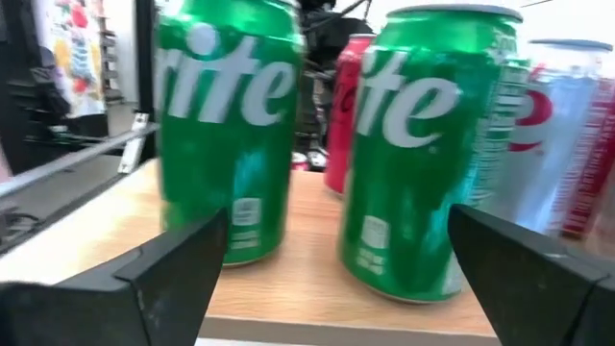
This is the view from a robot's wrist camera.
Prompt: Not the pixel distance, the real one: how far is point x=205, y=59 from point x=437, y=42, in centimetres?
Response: 8.8 centimetres

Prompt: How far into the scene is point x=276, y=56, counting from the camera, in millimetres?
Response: 128 millimetres

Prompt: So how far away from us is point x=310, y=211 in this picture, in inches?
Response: 9.3 inches

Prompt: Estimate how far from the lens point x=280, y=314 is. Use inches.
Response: 5.4 inches

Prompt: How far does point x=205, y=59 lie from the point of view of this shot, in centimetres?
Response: 12.1 centimetres

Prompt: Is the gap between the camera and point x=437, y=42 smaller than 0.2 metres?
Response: yes

